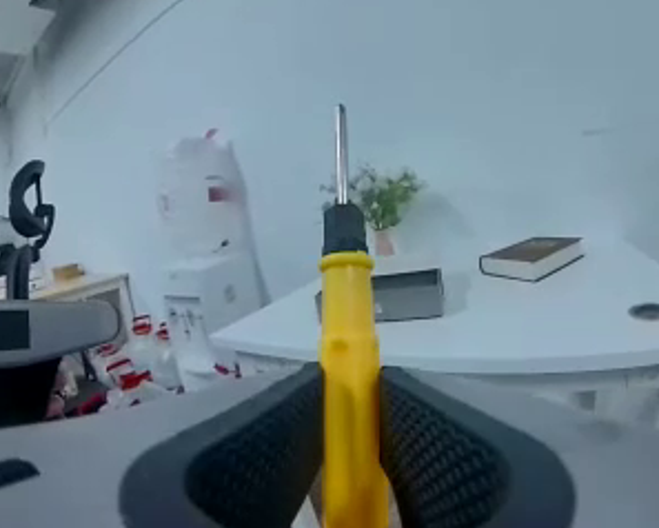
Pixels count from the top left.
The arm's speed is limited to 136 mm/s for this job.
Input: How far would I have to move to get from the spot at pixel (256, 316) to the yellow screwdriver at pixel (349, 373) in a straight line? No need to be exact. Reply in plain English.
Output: As the crow flies, the spot at pixel (256, 316) to the yellow screwdriver at pixel (349, 373) is 73 cm.
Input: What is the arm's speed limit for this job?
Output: 136 mm/s
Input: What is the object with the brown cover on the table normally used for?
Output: Reading
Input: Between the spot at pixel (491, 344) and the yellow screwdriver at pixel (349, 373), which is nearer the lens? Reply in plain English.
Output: Comparing the yellow screwdriver at pixel (349, 373) with the spot at pixel (491, 344), the nearer to the camera is the yellow screwdriver at pixel (349, 373).
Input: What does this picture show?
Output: A gripper holds up a yellow screwdriver in front of a white table in an office-like room.
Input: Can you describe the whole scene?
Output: A gripper with dark, textured fingers holds a yellow-handled tool with a black collar and a thin metal shaft pointing up. Behind it is a white table with a thick brown-covered book, a gray open box and a leafy green plant. A water dispenser stands against the pale wall to the left, with clear bottles on the floor and part of an office chair nearby.
